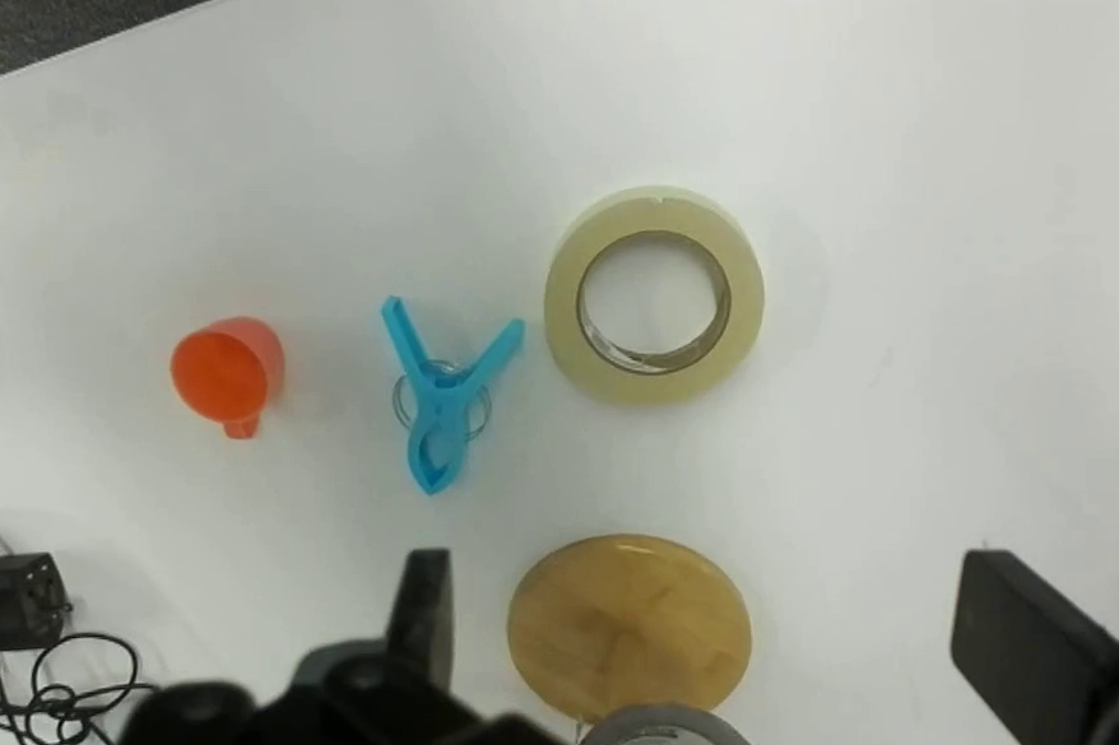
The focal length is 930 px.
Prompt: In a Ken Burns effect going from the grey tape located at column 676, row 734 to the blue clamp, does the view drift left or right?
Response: left

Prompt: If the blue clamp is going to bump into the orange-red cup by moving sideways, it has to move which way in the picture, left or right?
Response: left

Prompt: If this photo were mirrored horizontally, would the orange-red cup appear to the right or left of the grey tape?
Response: right

